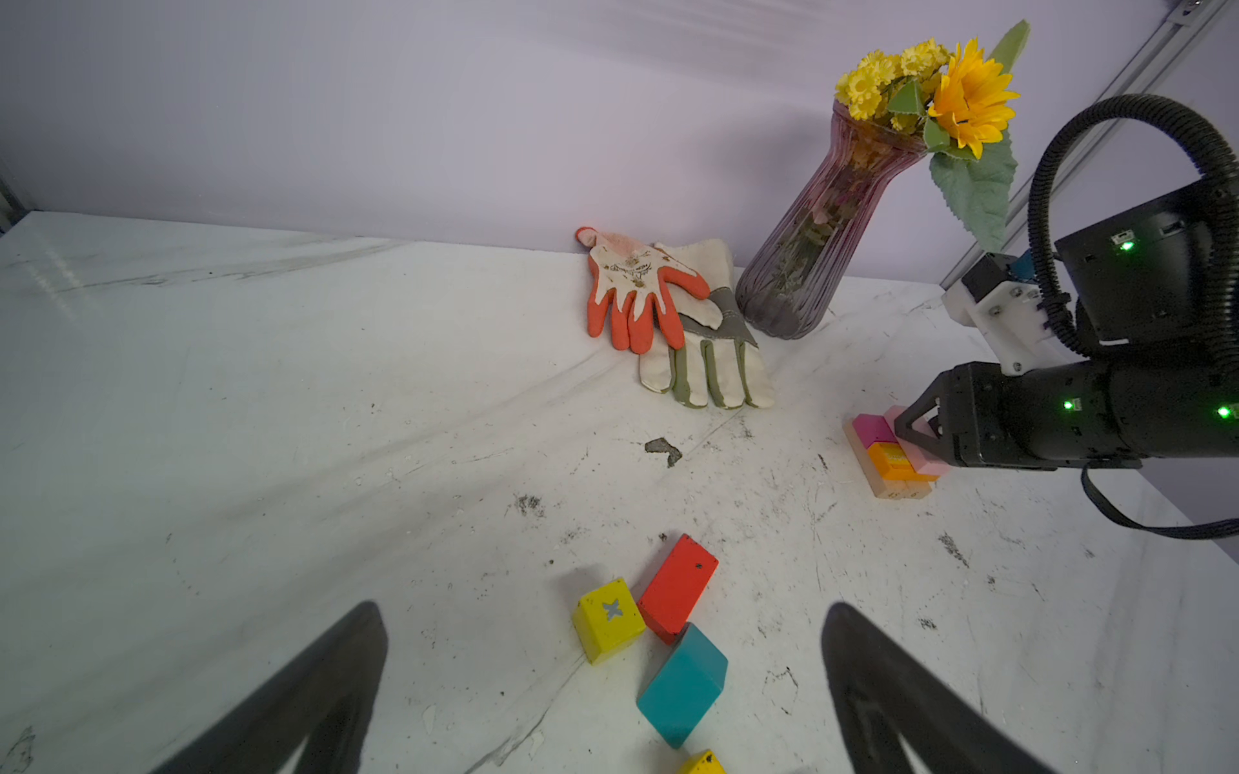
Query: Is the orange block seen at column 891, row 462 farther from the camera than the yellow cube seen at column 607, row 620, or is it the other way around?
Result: The orange block sits farther back.
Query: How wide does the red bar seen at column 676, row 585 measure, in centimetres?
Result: I'd estimate 3 cm.
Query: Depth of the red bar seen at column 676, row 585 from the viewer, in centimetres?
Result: I'd say 28 cm.
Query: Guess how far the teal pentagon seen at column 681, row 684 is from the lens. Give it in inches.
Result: Roughly 9 in.
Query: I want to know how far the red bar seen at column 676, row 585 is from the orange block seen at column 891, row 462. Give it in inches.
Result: It's about 9 in.
